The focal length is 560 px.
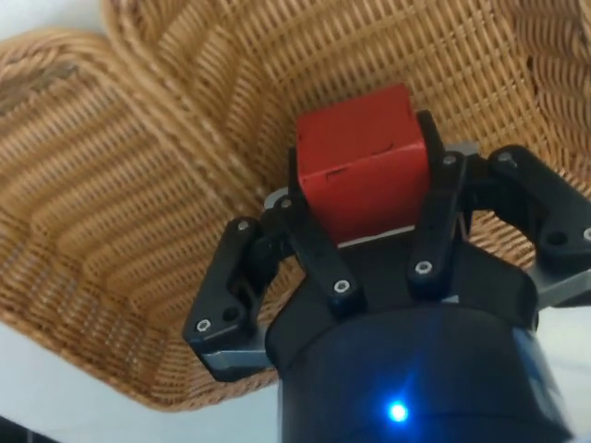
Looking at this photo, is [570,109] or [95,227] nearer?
[570,109]

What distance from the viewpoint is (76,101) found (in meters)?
0.32

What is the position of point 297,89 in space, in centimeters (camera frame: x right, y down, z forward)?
(0.0, -8.0, 31.7)

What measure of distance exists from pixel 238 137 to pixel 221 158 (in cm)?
1.4

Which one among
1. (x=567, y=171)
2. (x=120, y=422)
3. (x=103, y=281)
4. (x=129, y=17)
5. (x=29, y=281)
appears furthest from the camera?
(x=120, y=422)

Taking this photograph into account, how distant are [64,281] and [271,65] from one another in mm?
223

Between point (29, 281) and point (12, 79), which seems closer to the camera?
point (12, 79)

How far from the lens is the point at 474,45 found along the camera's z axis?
0.30 m

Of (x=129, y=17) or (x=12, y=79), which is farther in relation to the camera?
(x=12, y=79)

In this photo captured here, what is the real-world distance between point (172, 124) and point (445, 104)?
0.16m

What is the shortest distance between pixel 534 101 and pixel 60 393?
503 mm

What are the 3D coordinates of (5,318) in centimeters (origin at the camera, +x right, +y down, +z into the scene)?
(-19.3, 5.8, 37.4)

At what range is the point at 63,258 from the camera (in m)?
0.41

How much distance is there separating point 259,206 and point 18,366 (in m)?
0.35

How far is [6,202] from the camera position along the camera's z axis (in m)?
0.37

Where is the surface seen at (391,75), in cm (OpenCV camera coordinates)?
(5.2, -8.7, 31.3)

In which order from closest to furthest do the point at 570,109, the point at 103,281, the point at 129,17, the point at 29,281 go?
1. the point at 129,17
2. the point at 570,109
3. the point at 29,281
4. the point at 103,281

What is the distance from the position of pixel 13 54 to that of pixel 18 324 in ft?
0.67

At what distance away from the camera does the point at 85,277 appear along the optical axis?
42.1 cm

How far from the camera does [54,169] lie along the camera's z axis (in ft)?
1.16

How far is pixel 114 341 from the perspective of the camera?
0.44m

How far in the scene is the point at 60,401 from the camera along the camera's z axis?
57.7 cm

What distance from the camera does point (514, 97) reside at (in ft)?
1.07
